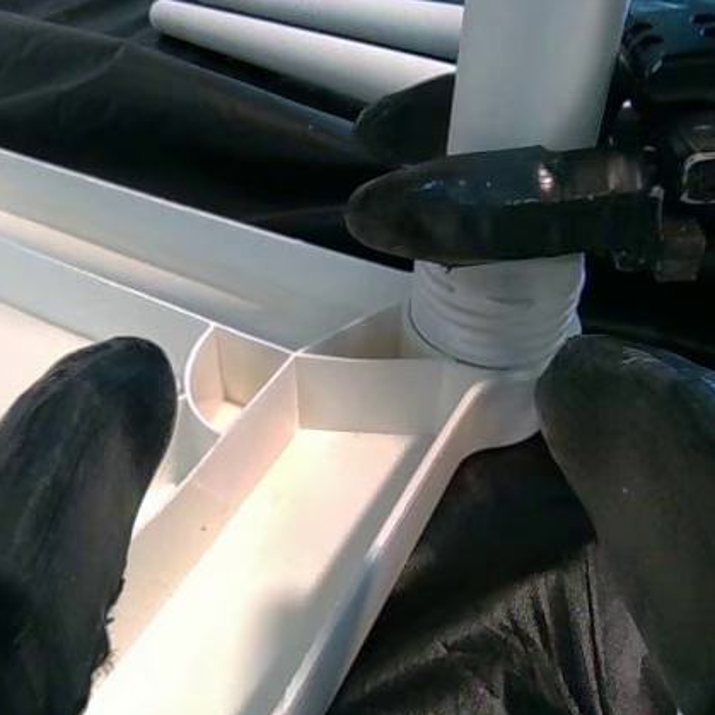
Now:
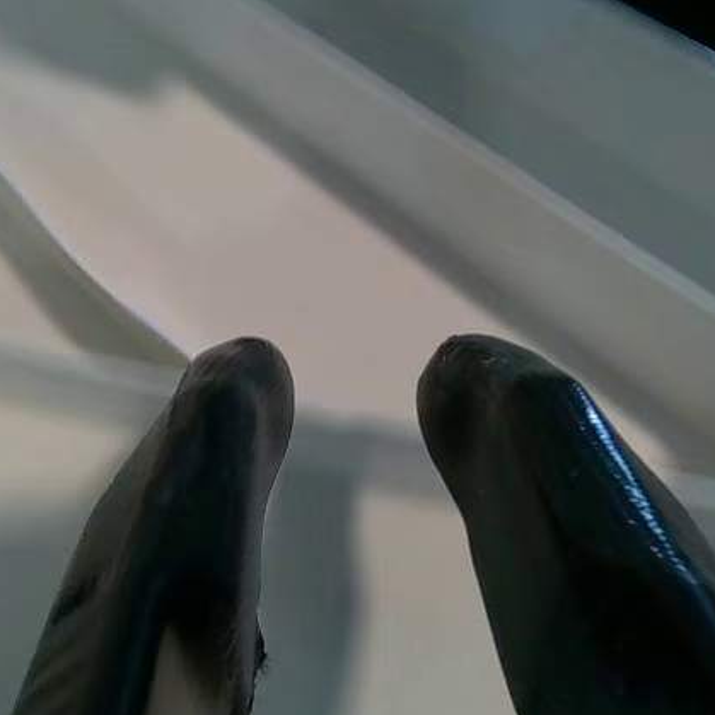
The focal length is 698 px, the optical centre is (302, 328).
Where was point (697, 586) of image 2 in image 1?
on the gripper
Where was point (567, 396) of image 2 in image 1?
on the gripper
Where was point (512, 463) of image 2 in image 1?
on the gripper
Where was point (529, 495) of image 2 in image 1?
on the gripper
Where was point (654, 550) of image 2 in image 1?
on the gripper
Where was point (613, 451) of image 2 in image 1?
on the gripper
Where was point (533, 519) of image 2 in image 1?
on the gripper
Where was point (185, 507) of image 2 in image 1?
on the gripper
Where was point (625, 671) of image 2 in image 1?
on the gripper
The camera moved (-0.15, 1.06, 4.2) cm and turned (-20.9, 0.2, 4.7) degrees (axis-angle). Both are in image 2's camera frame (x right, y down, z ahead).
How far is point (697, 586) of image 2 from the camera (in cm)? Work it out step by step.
Match in image 1: it moves with the camera, so can't triangulate
Estimated depth ~ 5.7 cm
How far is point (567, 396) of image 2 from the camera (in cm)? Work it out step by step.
Match in image 1: it moves with the camera, so can't triangulate
Estimated depth ~ 7.3 cm
